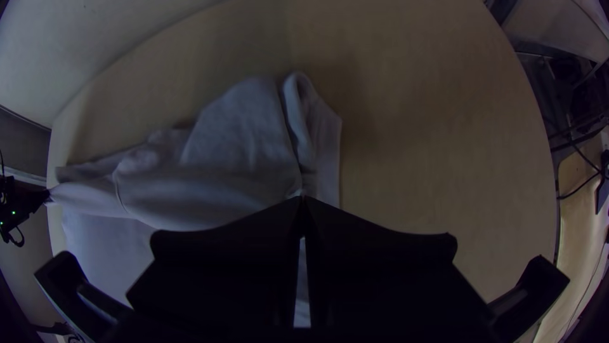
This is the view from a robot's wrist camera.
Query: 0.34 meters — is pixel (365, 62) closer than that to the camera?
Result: Yes
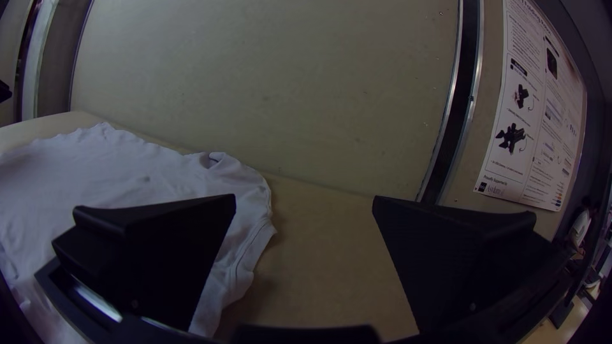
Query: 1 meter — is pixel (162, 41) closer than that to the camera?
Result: Yes
